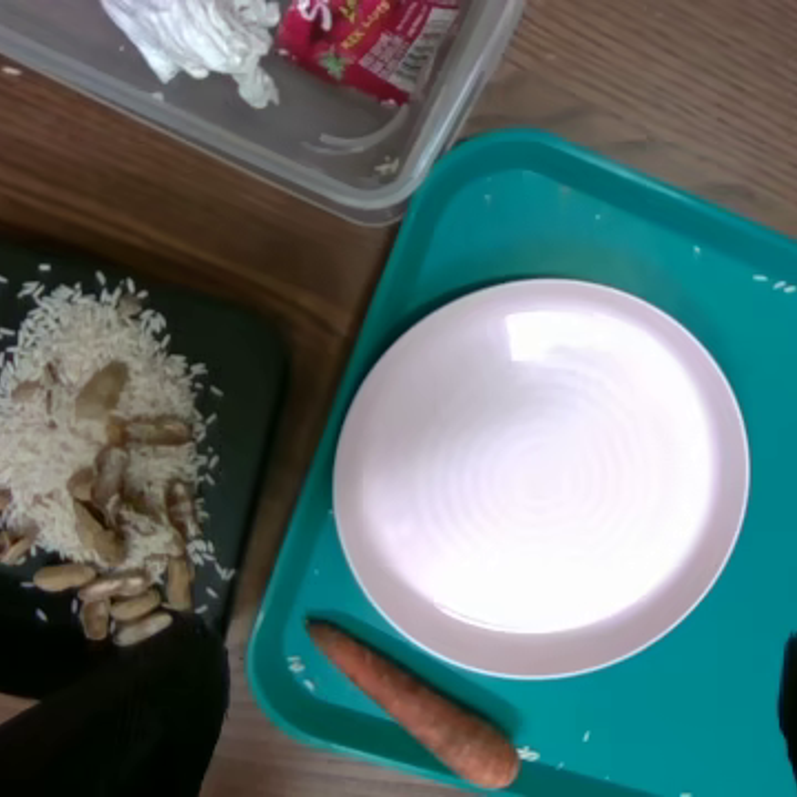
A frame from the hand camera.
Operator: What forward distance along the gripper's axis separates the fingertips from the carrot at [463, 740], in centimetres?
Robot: 16.5 centimetres in the pointing direction.
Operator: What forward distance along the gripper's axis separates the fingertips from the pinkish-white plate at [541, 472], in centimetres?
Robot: 21.7 centimetres in the pointing direction.
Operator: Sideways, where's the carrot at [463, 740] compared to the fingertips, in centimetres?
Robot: Looks like 2.0 centimetres left.
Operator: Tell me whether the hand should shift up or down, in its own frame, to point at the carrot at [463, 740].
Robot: You'd move down.
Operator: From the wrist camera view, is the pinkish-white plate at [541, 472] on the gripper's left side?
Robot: no
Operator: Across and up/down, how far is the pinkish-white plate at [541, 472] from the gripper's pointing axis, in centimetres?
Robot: Go 1.6 centimetres right and 10.6 centimetres down.
